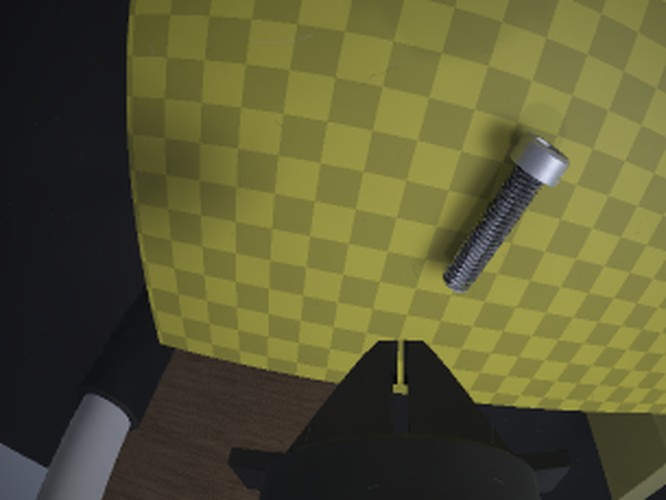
How long would a straight line from the point at (599, 145) to the bolt at (507, 208) be?
Answer:
Around 7.3 centimeters.
How long would a straight line from the point at (579, 455) to the point at (575, 453) be?
Answer:
Around 6.0 centimeters.
How long would a straight line from the point at (651, 367) to the point at (260, 33) be?
Answer:
Around 42.5 centimeters.
How long would a straight line from the point at (64, 147) to the point at (540, 129) be?
Answer:
Around 153.0 centimeters.
What distance is the point at (579, 455) from the camera at?
Answer:
Looks like 188.1 centimeters.
